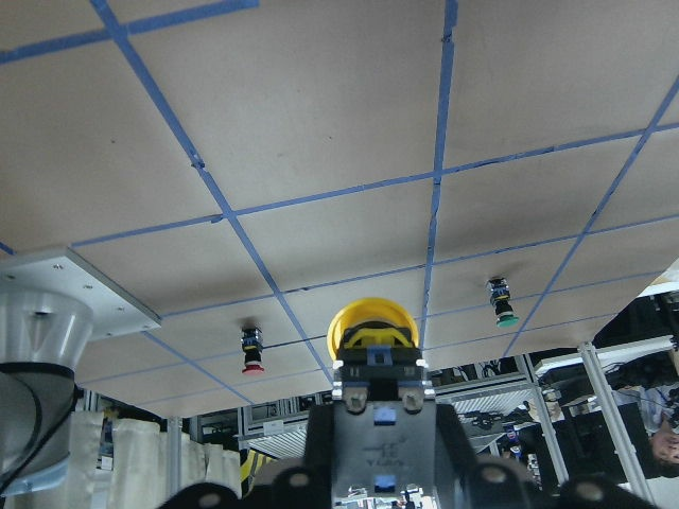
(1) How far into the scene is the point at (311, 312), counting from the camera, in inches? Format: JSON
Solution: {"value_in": 36}
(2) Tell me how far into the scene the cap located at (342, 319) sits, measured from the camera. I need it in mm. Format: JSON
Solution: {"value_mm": 196}
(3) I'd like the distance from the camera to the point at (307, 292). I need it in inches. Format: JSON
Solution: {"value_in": 33}
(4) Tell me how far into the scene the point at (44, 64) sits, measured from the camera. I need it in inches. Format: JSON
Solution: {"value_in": 15}
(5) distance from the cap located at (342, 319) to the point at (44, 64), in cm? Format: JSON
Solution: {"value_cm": 34}
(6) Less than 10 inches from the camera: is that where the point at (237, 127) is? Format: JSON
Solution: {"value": false}
